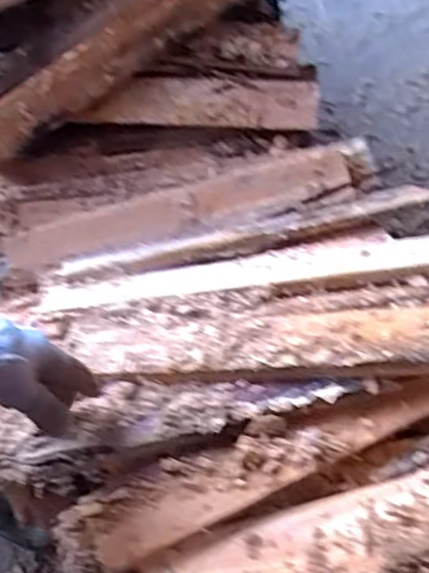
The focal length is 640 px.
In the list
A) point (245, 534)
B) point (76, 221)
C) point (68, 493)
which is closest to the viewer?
point (245, 534)

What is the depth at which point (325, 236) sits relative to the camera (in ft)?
2.78

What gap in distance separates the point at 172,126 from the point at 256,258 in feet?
0.94

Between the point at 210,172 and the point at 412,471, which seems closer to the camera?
the point at 412,471

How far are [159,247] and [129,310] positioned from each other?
0.503 ft

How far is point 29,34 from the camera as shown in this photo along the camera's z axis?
95.9cm

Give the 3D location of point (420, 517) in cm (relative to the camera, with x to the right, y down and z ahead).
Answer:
(17.3, 19.5, 55.1)

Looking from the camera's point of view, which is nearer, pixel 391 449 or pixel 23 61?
pixel 391 449

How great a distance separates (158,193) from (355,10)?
0.77 m

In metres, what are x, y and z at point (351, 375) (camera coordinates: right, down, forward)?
(0.124, 0.081, 0.595)

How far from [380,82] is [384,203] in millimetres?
574

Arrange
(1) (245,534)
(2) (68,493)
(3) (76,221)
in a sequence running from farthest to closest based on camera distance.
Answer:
(3) (76,221) → (2) (68,493) → (1) (245,534)

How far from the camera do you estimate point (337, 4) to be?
4.717 feet

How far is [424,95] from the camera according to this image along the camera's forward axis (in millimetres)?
1315

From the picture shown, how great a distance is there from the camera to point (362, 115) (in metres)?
1.32

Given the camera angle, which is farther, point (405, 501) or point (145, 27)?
point (145, 27)

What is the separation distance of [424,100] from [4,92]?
2.688 ft

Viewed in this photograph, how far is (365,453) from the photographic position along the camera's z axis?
603 mm

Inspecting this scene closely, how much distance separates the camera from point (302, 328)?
0.63m

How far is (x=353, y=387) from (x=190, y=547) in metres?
0.20

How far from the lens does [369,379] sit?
59.6 centimetres

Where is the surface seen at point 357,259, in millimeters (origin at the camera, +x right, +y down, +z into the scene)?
(166, -32, 769)

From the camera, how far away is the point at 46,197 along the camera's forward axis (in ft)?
3.18
